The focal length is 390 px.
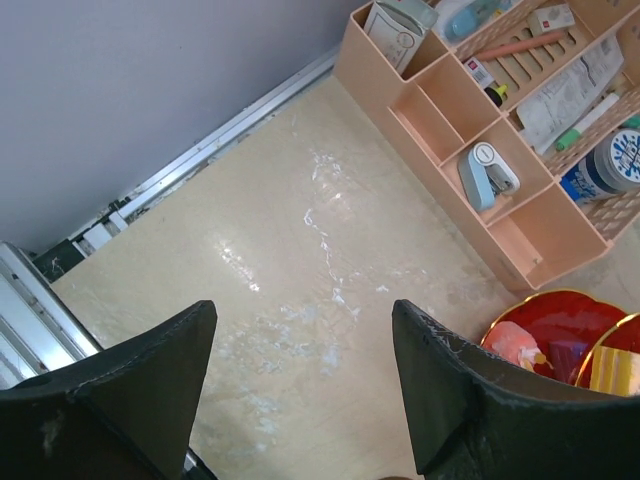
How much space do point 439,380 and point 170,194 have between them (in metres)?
0.361

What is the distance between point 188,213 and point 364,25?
25.3 centimetres

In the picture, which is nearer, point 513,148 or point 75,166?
point 75,166

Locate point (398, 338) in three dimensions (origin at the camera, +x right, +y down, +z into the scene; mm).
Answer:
(26, 33, 135)

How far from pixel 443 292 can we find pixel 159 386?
37.2cm

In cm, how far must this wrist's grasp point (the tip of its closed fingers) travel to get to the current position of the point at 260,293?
25.0

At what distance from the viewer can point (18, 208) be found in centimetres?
32.6

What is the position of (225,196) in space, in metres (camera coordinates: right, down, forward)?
(-0.102, -0.048, 0.400)

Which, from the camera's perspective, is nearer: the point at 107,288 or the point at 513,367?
the point at 513,367

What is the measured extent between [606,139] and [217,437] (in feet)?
1.648

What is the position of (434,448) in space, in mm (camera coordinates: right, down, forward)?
(27, 50, 94)

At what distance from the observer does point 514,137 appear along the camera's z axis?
1.228ft

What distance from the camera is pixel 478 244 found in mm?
426

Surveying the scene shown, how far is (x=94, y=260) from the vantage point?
1.209ft

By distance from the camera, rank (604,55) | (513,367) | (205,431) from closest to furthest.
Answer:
(513,367), (205,431), (604,55)

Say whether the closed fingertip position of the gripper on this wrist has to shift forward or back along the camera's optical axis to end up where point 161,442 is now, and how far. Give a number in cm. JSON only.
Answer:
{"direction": "back", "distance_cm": 5.2}

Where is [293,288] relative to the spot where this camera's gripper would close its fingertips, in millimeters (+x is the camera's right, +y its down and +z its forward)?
(-24, 21, 249)

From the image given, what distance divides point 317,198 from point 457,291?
0.605 ft

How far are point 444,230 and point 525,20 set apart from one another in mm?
308

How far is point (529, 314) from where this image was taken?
1.345 feet

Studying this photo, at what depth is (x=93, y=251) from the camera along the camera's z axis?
385 mm

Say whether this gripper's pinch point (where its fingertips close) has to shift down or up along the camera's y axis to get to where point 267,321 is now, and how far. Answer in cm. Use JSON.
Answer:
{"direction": "down", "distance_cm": 5.3}

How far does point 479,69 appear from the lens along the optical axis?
45.6 centimetres

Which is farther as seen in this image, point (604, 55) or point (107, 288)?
point (604, 55)

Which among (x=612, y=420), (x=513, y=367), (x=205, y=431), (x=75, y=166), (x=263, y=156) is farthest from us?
(x=263, y=156)

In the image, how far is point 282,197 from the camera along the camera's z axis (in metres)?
0.410

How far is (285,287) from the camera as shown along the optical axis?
0.396 metres
